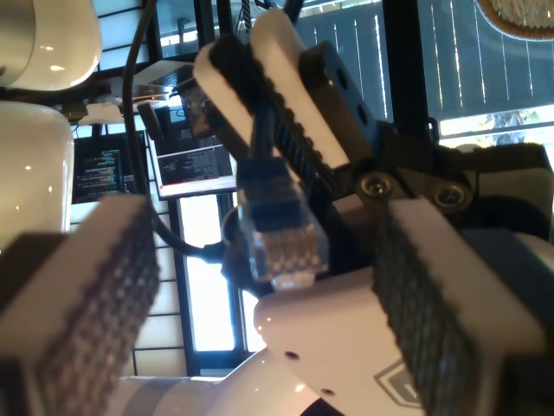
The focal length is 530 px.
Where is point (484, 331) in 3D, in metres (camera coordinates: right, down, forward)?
(0.028, 0.016, 0.070)

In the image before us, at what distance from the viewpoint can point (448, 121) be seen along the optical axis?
3.393 meters

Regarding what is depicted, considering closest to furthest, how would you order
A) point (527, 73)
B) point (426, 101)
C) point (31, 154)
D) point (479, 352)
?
point (479, 352)
point (31, 154)
point (426, 101)
point (527, 73)

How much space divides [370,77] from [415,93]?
1003 millimetres

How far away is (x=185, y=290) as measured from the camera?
260.3 centimetres

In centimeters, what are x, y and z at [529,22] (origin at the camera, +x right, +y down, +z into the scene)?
(103.9, -76.8, 217.0)

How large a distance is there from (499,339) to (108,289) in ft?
0.195

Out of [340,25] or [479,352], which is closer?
[479,352]

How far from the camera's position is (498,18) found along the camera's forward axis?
87.09 inches

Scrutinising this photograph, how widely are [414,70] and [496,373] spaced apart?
7.930ft

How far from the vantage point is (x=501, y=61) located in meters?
3.138

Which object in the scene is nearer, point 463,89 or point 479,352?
point 479,352

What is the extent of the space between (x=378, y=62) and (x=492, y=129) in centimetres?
82.9

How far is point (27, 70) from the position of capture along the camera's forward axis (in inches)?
17.67

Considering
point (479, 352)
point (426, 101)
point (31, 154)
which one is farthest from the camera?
point (426, 101)

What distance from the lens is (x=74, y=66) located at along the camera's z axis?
47.6 cm

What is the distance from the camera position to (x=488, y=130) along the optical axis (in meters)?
3.319

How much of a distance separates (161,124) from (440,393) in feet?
7.546

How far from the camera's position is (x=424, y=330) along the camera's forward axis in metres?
0.084

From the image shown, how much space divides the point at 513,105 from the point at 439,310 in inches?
137.62

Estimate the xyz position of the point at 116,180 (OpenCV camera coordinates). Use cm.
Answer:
(-73.4, -14.2, 244.9)

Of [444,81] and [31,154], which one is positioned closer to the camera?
[31,154]

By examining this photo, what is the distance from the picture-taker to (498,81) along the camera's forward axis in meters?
3.186
